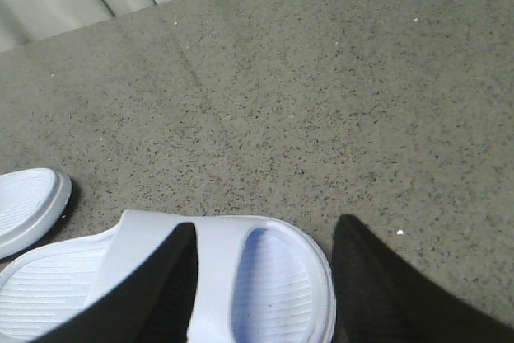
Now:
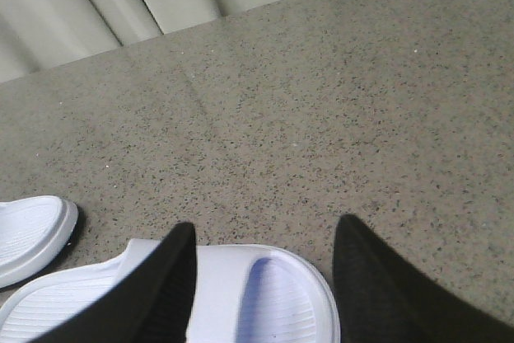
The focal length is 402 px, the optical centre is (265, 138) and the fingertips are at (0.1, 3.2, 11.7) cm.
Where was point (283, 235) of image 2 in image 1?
[279, 206]
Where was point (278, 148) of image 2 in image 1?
[275, 119]
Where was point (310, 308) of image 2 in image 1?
[306, 278]
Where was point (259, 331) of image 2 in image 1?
[254, 300]
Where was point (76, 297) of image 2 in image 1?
[71, 268]
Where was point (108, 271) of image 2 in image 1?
[102, 243]
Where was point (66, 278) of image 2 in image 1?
[60, 250]
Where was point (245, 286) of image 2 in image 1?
[241, 256]
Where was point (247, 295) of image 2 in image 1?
[243, 265]
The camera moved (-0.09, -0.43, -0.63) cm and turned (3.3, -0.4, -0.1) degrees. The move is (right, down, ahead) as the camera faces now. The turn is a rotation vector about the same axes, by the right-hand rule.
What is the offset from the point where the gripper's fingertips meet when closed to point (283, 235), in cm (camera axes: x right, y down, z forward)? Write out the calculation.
Same point in image 1: (279, 206)
Lens distortion: small
With the camera's turn undone = (279, 206) rotated by (-3.3, 0.4, 0.1) degrees = (282, 230)
Parallax in y = 230 − 235 = -5 px, too small to triangulate
Estimated depth ≈ 28.6 cm
Right of the camera = (x − centre x) × depth ÷ focal length = (283 − 265) × 28.6 ÷ 402 = 1.3 cm
Down from the camera = (y − centre y) × depth ÷ focal length = (235 − 138) × 28.6 ÷ 402 = 6.9 cm
From the fingertips = (right, down, depth) − fingertips = (1.3, 6.9, 28.6) − (0.1, 3.2, 11.7) = (1.2, 3.7, 16.9) cm
Would closing now pinch that exact spot? no
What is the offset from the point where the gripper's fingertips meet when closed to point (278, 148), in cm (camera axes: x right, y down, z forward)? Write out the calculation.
Same point in image 1: (275, 119)
Lens distortion: small
With the camera's turn undone = (275, 119) rotated by (-3.3, 0.4, 0.1) degrees = (278, 142)
Parallax in y = 142 − 148 = -6 px, too small to triangulate
Estimated depth ≈ 35.1 cm
Right of the camera = (x − centre x) × depth ÷ focal length = (278 − 265) × 35.1 ÷ 402 = 1.1 cm
Down from the camera = (y − centre y) × depth ÷ focal length = (148 − 138) × 35.1 ÷ 402 = 0.9 cm
From the fingertips = (right, down, depth) − fingertips = (1.1, 0.9, 35.1) − (0.1, 3.2, 11.7) = (1.0, -2.3, 23.4) cm
Would closing now pinch that exact spot? no
